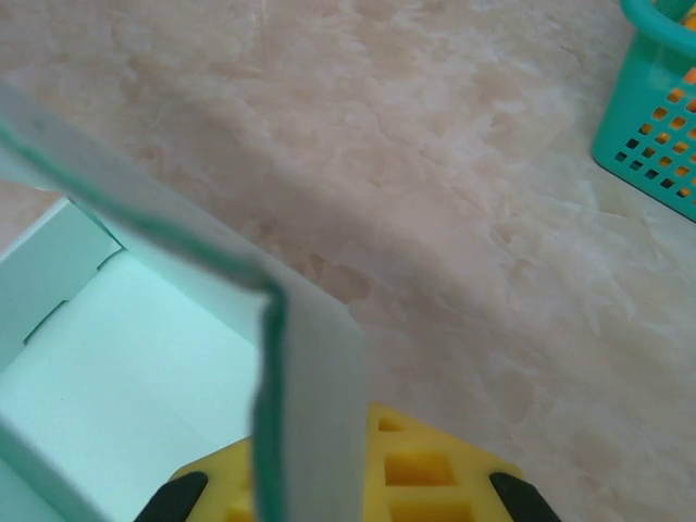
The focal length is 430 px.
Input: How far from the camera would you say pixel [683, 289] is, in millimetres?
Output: 251 millimetres.
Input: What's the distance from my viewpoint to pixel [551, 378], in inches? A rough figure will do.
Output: 9 inches.
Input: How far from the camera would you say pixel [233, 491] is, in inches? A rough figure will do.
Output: 2 inches.
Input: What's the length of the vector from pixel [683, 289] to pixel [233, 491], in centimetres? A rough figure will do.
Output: 29 centimetres.
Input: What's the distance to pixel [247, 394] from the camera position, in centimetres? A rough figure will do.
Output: 19 centimetres.
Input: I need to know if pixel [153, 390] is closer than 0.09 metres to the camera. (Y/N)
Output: N.
